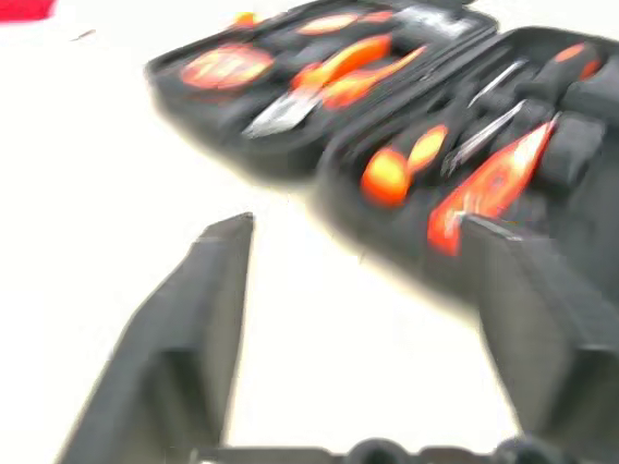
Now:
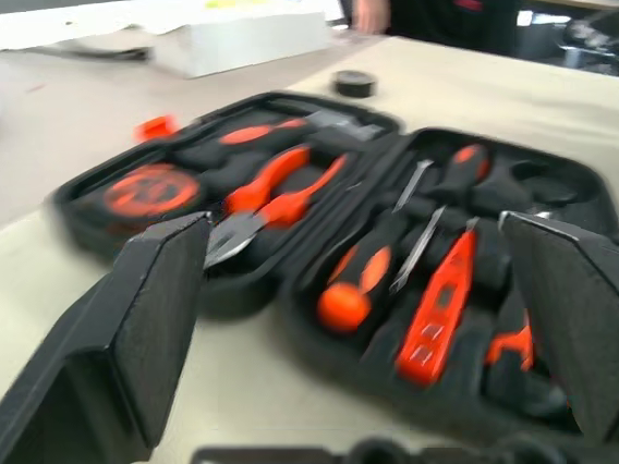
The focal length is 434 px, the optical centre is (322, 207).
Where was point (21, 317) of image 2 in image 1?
[108, 165]
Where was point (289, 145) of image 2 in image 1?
[369, 36]
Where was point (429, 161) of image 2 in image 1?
[528, 58]
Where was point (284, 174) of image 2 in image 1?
[357, 61]
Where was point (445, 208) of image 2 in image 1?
[526, 101]
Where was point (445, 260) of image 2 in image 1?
[510, 150]
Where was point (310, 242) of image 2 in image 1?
[365, 119]
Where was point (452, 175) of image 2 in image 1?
[548, 73]
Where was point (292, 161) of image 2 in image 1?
[368, 50]
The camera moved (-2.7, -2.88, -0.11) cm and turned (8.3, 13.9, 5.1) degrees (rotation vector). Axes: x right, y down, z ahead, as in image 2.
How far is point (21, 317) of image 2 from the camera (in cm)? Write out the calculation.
Match in image 1: (108, 165)
Lens distortion: small
With the camera's turn undone = (108, 165) rotated by (-8.3, -13.9, -5.1) degrees = (-45, 254)
Disparity in x = -45 - 21 = -66 px
Pixels from centre = -45 - 322 = -367 px
Depth = (focal length * move right - pixels from centre * move ahead) / disparity = (434 * (-2.7) - (-367) * (-0.11)) / (-66) = (-1171.8 - 40.37) / (-66) = -1212.17 / (-66) = 18.4 cm
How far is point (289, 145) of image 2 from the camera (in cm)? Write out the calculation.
Match in image 1: (369, 36)
Lens distortion: small
With the camera's turn undone = (369, 36) rotated by (-8.3, -13.9, -5.1) degrees = (251, 106)
Disparity in y = 106 - 145 = -39 px
Pixels from centre = 106 - 207 = -101 px
Depth = (focal length * move down - pixels from centre * move ahead) / disparity = (434 * (-2.88) - (-101) * (-0.11)) / (-39) = (-1249.92 - 11.11) / (-39) = -1261.03 / (-39) = 32.3 cm
